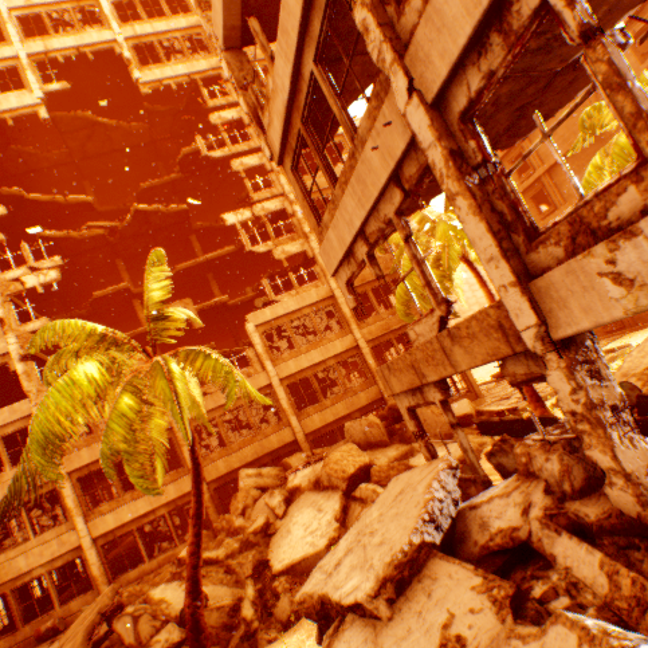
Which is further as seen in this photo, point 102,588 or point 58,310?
point 58,310

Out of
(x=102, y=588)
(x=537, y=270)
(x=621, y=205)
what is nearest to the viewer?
(x=621, y=205)

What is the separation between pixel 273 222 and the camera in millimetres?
25666

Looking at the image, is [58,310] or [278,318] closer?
[278,318]

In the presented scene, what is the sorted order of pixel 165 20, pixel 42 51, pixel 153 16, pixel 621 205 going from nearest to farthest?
pixel 621 205
pixel 42 51
pixel 165 20
pixel 153 16

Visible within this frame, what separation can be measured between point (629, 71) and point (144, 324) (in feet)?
92.5

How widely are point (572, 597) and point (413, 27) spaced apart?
6373 mm

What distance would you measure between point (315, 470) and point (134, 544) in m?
23.3

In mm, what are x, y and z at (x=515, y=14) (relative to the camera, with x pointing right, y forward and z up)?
(1672, 3859, 2686)

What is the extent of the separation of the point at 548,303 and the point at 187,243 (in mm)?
29554

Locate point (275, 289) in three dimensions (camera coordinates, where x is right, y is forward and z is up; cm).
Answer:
(-314, 2815, 221)

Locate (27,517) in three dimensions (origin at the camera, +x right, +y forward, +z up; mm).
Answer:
(-12394, 17706, -8112)

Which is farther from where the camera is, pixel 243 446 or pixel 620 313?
pixel 243 446

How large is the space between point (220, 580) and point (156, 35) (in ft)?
92.6

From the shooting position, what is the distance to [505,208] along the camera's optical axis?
472 centimetres

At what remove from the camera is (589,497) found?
16.3 feet

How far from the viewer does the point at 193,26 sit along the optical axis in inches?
1030

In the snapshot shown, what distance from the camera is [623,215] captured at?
3612mm

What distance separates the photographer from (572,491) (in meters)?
5.07

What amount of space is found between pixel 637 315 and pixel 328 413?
21.8 metres

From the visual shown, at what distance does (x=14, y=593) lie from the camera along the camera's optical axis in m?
16.9

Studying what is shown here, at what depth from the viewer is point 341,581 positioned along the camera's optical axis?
616 centimetres

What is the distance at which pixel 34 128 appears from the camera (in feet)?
91.5
